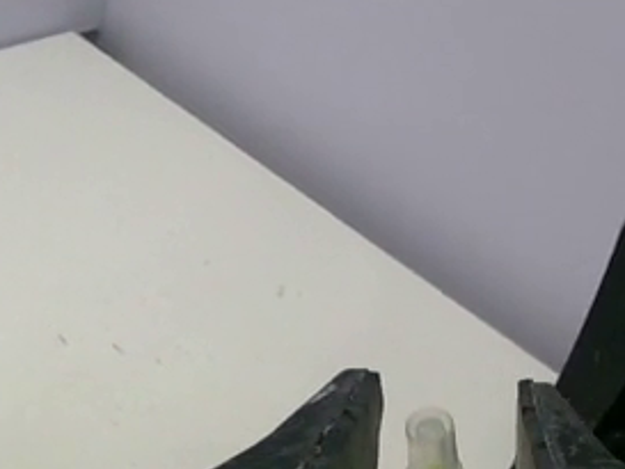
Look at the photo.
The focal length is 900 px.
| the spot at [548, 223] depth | 31 in |
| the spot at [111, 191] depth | 31 in |
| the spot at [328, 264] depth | 32 in |
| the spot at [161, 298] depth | 28 in |
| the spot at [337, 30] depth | 33 in |
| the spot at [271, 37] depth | 35 in |
